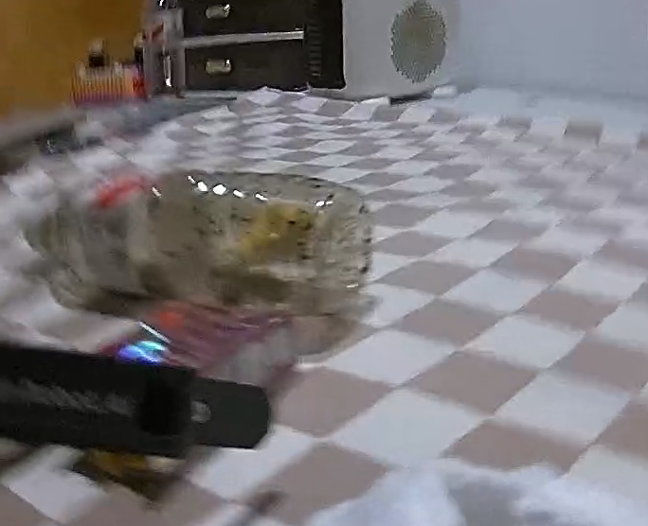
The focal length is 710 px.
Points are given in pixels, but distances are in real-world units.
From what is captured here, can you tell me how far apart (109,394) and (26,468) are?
4.78 inches

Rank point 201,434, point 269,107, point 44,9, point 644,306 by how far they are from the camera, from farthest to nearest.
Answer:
point 44,9, point 269,107, point 644,306, point 201,434

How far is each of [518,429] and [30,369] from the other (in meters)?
0.16

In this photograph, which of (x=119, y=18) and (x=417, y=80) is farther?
(x=119, y=18)

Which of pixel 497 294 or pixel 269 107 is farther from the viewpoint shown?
pixel 269 107

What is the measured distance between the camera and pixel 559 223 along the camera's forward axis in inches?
16.67

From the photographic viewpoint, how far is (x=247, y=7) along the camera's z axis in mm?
1051

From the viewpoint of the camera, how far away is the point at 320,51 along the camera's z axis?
884mm

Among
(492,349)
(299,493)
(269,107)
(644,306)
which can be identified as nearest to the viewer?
(299,493)

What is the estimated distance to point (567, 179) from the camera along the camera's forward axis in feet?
1.73

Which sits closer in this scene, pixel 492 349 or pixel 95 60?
pixel 492 349

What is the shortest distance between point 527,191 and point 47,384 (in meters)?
0.42

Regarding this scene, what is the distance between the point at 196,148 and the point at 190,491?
556 millimetres

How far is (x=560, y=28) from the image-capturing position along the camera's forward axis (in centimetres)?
97.7

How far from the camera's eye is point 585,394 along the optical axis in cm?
24.6

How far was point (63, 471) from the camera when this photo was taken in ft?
0.77

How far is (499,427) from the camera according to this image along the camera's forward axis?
234 mm

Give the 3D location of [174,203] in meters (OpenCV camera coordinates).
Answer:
(-0.070, -0.029, 0.328)

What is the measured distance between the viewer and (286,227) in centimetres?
29.9

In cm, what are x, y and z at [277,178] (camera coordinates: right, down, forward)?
(-2.2, -3.9, 32.4)

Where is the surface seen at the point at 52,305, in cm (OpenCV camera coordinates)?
(-15.4, 1.8, 38.0)

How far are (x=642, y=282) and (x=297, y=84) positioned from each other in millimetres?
777

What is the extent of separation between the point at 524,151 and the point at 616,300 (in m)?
0.33
